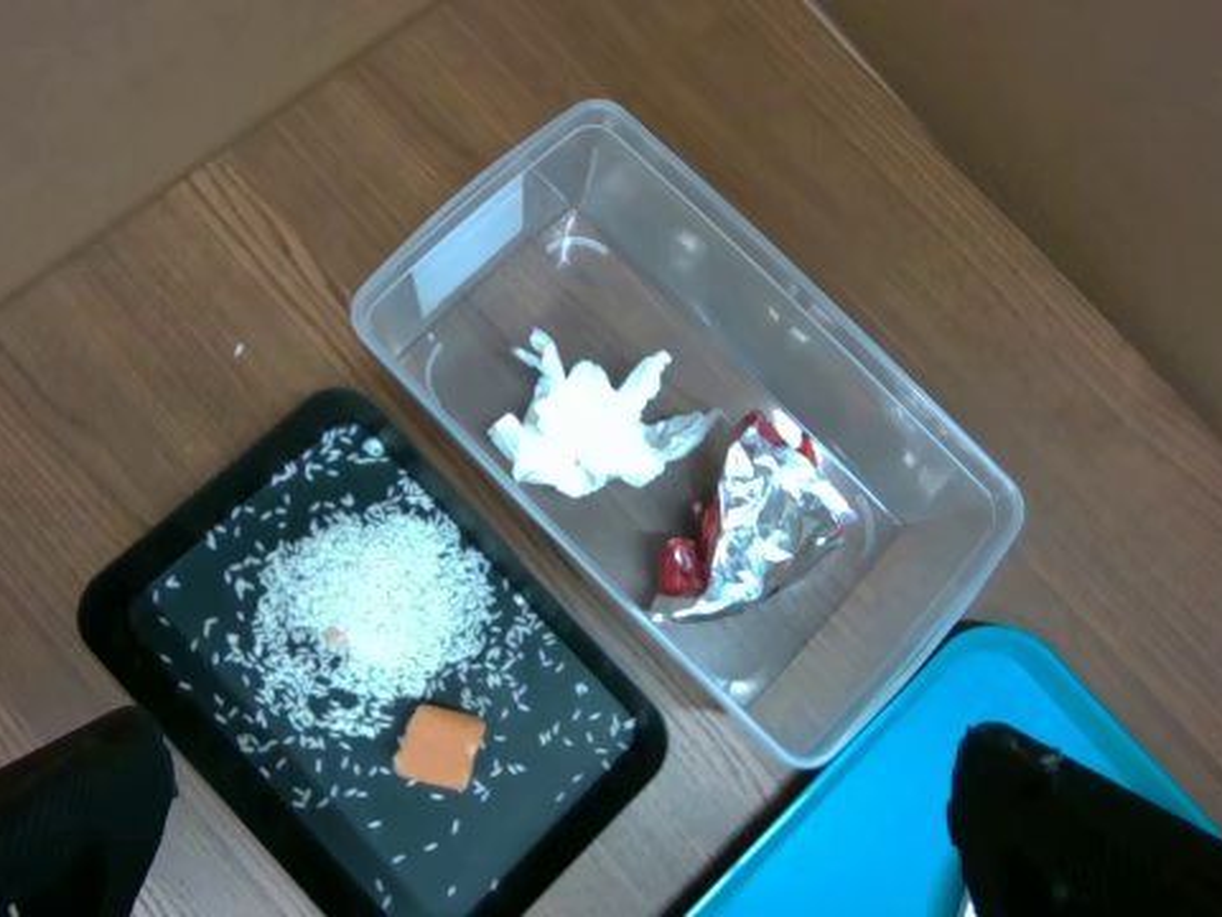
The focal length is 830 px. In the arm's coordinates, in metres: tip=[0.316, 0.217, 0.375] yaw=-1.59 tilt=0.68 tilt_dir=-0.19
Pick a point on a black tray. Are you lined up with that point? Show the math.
Black tray: at (484, 841)
Spot straight below the gripper: (467, 659)
Offset right in the picture ≈ 0.013 m
Offset up in the picture ≈ -0.097 m
Picture right, in the arm's axes = (cos(yaw), sin(yaw)) = (cos(-1.59), sin(-1.59)) = (-0.019, -1.000)
Picture up, in the arm's axes = (-sin(yaw), cos(yaw)) = (1.000, -0.019)
Move = offset right × picture right + offset up × picture up = 0.013 × (-0.019, -1.000) + (-0.097) × (1.000, -0.019) = (-0.097, -0.011) m
New position = tip + move = (0.316, 0.217) + (-0.097, -0.011) = (0.219, 0.206) m
Distance to move = √((-0.097)² + (-0.011)²) = 0.098 m
Lined up (within 0.02 m)? 0.098 ≥ 0.02, so no
